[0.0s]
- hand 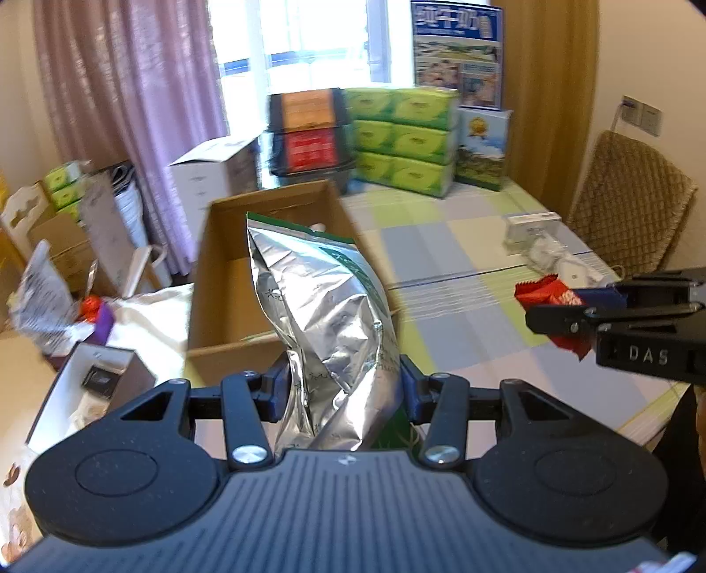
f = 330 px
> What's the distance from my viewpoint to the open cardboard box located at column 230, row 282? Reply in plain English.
By my estimate, the open cardboard box located at column 230, row 282 is 21.5 in from the camera.
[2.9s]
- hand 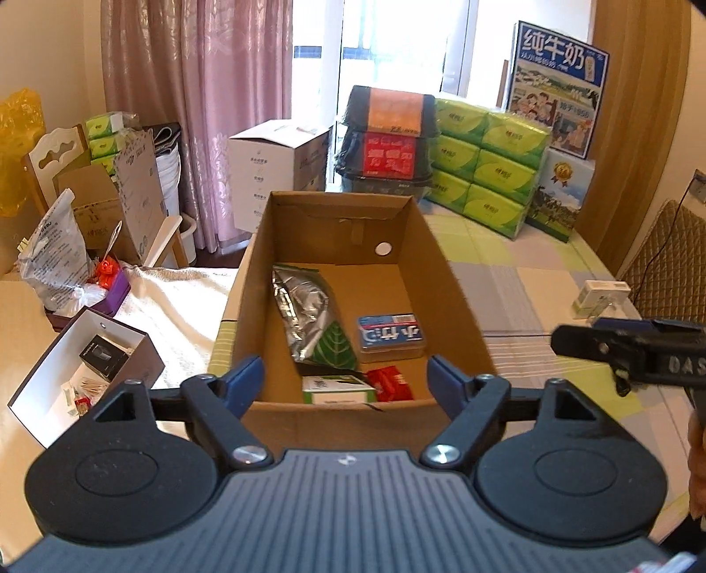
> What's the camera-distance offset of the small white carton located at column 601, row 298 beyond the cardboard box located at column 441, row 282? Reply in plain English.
The extra depth of the small white carton located at column 601, row 298 over the cardboard box located at column 441, row 282 is 3.0 in.
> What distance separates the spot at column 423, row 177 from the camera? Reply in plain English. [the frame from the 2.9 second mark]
Measured from the camera, the spot at column 423, row 177 is 25.2 in away.
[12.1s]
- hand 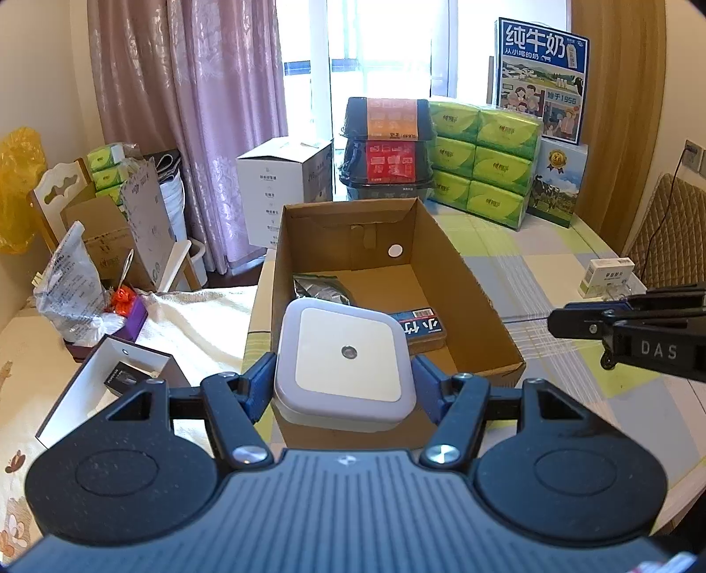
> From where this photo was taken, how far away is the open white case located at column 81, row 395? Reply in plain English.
The distance between the camera and the open white case located at column 81, row 395 comes out to 21.7 in.
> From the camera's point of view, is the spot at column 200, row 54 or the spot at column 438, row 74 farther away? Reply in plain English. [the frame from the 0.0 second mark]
Of the spot at column 438, row 74 and the spot at column 200, row 54, the more remote from the camera is the spot at column 200, row 54.
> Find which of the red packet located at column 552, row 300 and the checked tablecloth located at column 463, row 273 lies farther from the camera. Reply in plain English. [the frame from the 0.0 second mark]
Measured from the camera, the farther of the red packet located at column 552, row 300 and the checked tablecloth located at column 463, row 273 is the checked tablecloth.
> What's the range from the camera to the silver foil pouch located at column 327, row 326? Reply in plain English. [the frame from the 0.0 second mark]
The silver foil pouch located at column 327, row 326 appears at a camera distance of 5.4 in.
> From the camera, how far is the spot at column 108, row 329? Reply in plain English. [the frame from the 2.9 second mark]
The depth of the spot at column 108, row 329 is 24.8 in.
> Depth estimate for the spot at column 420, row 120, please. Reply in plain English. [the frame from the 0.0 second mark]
The z-distance from the camera to the spot at column 420, row 120 is 25.7 in.
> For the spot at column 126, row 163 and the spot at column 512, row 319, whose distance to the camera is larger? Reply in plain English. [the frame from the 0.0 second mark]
Comparing how far the spot at column 126, row 163 and the spot at column 512, row 319 are from the camera, the farther is the spot at column 126, row 163.
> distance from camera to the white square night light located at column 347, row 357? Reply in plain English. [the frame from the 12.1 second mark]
Measured from the camera, the white square night light located at column 347, row 357 is 5.6 in away.
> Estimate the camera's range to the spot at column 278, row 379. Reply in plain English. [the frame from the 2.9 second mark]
The camera sees the spot at column 278, row 379 at a depth of 14.4 in.
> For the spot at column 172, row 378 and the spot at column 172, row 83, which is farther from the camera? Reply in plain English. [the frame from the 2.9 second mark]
Comparing the spot at column 172, row 83 and the spot at column 172, row 378, the more distant object is the spot at column 172, row 83.
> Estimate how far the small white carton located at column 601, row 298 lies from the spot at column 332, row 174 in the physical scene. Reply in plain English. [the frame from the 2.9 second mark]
The spot at column 332, row 174 and the small white carton located at column 601, row 298 sit about 23.1 in from each other.
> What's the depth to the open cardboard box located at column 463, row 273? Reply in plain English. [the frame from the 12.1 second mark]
The distance from the camera to the open cardboard box located at column 463, row 273 is 14.2 in.
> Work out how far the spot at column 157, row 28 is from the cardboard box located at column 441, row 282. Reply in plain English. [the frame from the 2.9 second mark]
Straight-line distance, the spot at column 157, row 28 to the cardboard box located at column 441, row 282: 66.4 in.
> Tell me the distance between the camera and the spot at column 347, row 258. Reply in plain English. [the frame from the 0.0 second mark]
The spot at column 347, row 258 is at a depth of 6.2 in.
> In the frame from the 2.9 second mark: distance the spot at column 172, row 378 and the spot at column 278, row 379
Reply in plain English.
Measured point to point, the spot at column 172, row 378 and the spot at column 278, row 379 are 16.5 in apart.
